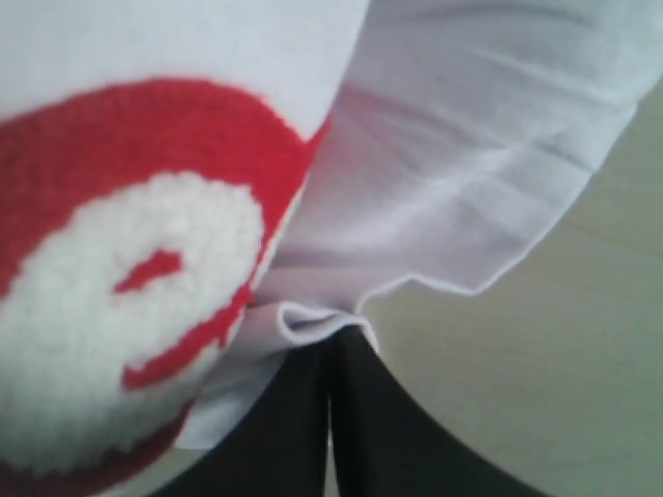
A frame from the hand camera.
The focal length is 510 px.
Please tell me the depth of the surface at <369, 407> as seen from the camera. Answer in inches. 3.2
Where along the depth axis is the surface at <308, 415>, counting from the camera, in inches? 3.2
Does the surface at <280, 374> sit beyond the 5 inches mark from the camera? True or false? false
